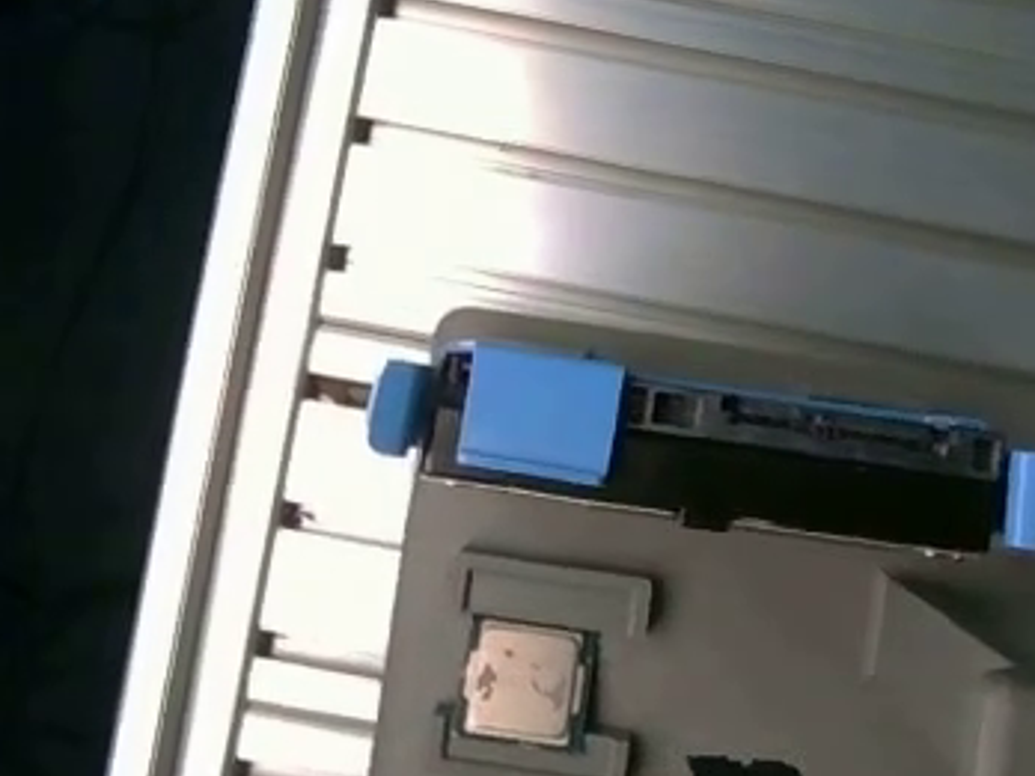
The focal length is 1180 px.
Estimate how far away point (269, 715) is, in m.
0.36
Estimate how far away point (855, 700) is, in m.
0.35
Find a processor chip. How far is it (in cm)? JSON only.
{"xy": [527, 676], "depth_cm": 34.2}
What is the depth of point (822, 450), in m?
0.20
